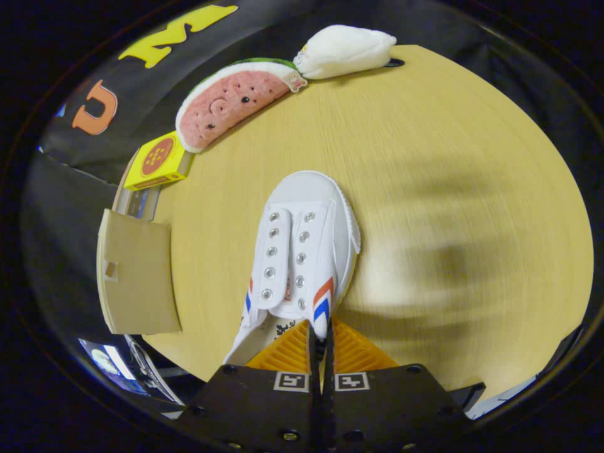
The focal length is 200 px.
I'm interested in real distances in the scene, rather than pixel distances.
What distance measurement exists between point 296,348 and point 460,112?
0.31 m

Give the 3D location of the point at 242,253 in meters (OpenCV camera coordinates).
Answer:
(-0.076, 0.038, 0.247)

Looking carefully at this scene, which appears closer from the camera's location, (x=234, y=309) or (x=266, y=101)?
(x=234, y=309)

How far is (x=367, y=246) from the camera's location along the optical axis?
0.548 feet

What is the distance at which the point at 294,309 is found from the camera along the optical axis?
0.460 ft

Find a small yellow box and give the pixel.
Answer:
(157,162)

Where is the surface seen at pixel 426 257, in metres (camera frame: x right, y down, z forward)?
(0.098, 0.028, 0.136)

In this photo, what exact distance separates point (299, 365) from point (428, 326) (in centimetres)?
10.7

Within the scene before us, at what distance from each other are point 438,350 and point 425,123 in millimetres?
259

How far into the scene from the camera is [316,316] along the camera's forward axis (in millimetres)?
123

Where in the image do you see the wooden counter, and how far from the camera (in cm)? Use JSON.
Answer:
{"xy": [453, 163], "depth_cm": 14.3}

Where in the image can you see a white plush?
(346,50)

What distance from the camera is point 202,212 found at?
1.090 ft

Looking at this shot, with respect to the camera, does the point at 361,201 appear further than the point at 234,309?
No

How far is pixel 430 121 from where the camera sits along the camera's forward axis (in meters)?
0.16

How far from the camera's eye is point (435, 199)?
0.15 metres

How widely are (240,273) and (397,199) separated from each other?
201 mm

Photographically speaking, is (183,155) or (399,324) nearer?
(399,324)

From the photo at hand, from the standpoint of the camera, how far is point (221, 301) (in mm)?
246

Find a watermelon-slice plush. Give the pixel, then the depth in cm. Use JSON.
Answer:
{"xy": [226, 104], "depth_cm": 28.0}

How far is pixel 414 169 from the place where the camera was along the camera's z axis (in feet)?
0.53
